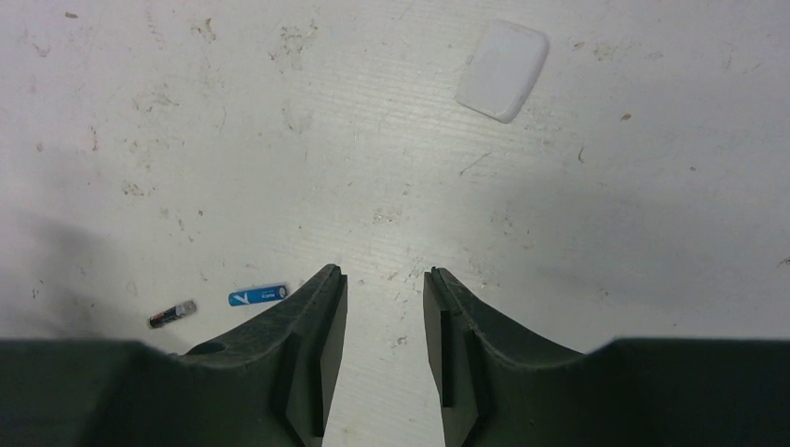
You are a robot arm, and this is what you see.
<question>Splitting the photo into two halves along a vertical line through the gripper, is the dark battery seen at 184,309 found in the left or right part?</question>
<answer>left</answer>
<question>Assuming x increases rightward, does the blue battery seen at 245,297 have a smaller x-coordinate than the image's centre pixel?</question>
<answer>yes</answer>
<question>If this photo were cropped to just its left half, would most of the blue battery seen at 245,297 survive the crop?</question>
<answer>yes</answer>
